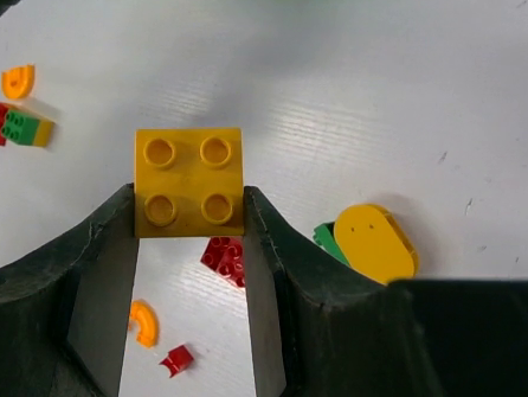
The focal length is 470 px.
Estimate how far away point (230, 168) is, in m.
0.136
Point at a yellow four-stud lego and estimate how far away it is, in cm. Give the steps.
Position in the image: (188, 170)
Opposite edges: (134, 184), (241, 181)
Span in pixels = √((241 − 134)² + (184 − 181)²) = 107 px
True span ≈ 3.1 cm
Depth = focal length × true span / span in pixels = 470 × 3.1 / 107 = 13.6 cm
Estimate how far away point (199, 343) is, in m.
0.408
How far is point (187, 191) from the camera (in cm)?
13.4
